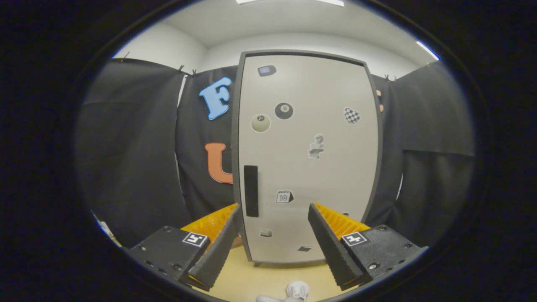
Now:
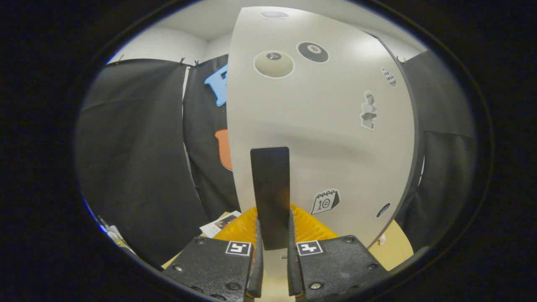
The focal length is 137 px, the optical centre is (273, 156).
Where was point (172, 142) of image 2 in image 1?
[164, 149]
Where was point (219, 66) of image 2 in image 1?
[214, 79]
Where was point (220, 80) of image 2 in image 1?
[214, 94]
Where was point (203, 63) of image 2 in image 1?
[200, 74]
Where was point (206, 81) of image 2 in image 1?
[201, 93]
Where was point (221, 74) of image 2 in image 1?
[216, 87]
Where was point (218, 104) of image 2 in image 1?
[210, 117]
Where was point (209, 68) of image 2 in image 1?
[205, 80]
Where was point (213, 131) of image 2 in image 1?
[203, 142]
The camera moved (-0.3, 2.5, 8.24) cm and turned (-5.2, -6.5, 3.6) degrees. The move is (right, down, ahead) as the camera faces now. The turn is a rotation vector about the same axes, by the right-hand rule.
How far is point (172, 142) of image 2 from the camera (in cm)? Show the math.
In image 1: (164, 149)
Lens distortion: too large to triangulate
Depth by eye ≈ 76.2 cm
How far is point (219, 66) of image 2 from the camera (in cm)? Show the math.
In image 1: (214, 79)
Lens distortion: too large to triangulate
Depth by eye ≈ 80.1 cm
